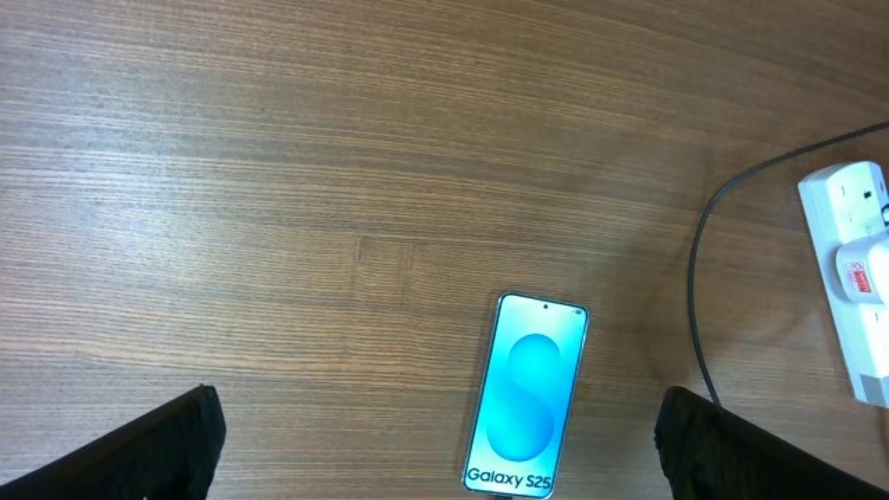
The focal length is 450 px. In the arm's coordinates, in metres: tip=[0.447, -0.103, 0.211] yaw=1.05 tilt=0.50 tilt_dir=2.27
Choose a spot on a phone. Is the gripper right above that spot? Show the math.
Phone: pixel (538, 338)
Going straight down, the gripper lands at: (385, 301)
Error right in the picture ≈ 0.110 m
Error up in the picture ≈ -0.027 m
Picture right, in the arm's axes = (cos(yaw), sin(yaw)) = (cos(1.05), sin(1.05)) = (0.498, 0.867)
Picture up, in the arm's axes = (-sin(yaw), cos(yaw)) = (-0.867, 0.498)
Move = error right × picture right + error up × picture up = 0.110 × (0.498, 0.867) + (-0.027) × (-0.867, 0.498) = (0.078, 0.082) m
New position = tip + move = (0.447, -0.103) + (0.078, 0.082) = (0.525, -0.021) m
Distance to move = √(0.078² + 0.082²) = 0.113 m
Lined up (within 0.02 m)? 0.113 ≥ 0.02, so no
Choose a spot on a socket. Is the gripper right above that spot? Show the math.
Socket: pixel (843, 196)
Going straight down, the gripper lands at: (385, 301)
Error right in the picture ≈ 0.359 m
Error up in the picture ≈ 0.081 m
Picture right, in the arm's axes = (cos(yaw), sin(yaw)) = (cos(1.05), sin(1.05)) = (0.498, 0.867)
Picture up, in the arm's axes = (-sin(yaw), cos(yaw)) = (-0.867, 0.498)
Move = error right × picture right + error up × picture up = 0.359 × (0.498, 0.867) + 0.081 × (-0.867, 0.498) = (0.109, 0.352) m
New position = tip + move = (0.447, -0.103) + (0.109, 0.352) = (0.556, 0.249) m
Distance to move = √(0.109² + 0.352²) = 0.368 m
Lined up (within 0.02 m)? 0.368 ≥ 0.02, so no
